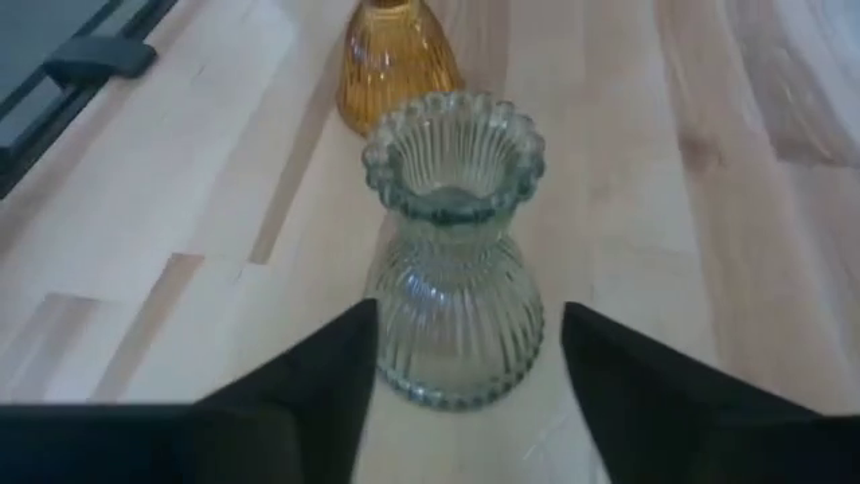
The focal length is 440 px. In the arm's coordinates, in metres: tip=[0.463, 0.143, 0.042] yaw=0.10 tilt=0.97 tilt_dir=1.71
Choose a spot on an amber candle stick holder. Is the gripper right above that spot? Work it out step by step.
Amber candle stick holder: pixel (398, 55)
Where the gripper would land: (470, 358)
Offset right in the picture ≈ -0.027 m
Offset up in the picture ≈ 0.136 m
Picture right, in the arm's axes = (cos(yaw), sin(yaw)) = (cos(0.10), sin(0.10)) = (0.995, 0.100)
Picture up, in the arm's axes = (-sin(yaw), cos(yaw)) = (-0.100, 0.995)
Move = offset right × picture right + offset up × picture up = -0.027 × (0.995, 0.100) + 0.136 × (-0.100, 0.995) = (-0.040, 0.133) m
Goal = tip + move = (0.463, 0.143) + (-0.040, 0.133) = (0.423, 0.276) m
Distance to move = √((-0.040)² + 0.133²) = 0.139 m
Lined up (within 0.02 m)? 0.139 ≥ 0.02, so no
